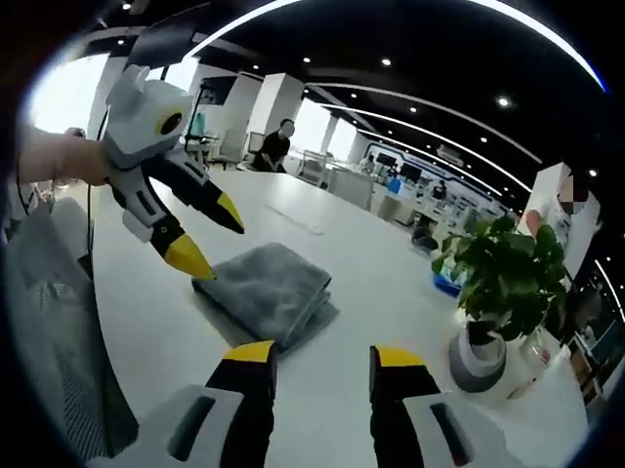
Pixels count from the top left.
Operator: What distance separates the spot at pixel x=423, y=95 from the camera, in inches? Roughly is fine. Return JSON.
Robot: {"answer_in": 103}
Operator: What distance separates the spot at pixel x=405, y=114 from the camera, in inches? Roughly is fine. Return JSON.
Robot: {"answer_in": 157}
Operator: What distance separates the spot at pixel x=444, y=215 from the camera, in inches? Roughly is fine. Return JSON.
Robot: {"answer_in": 107}
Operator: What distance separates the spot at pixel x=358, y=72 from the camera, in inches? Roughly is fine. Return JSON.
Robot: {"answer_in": 108}
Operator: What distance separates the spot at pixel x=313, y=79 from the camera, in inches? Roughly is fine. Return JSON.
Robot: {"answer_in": 136}
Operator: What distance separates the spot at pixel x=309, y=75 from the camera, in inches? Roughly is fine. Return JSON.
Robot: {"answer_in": 132}
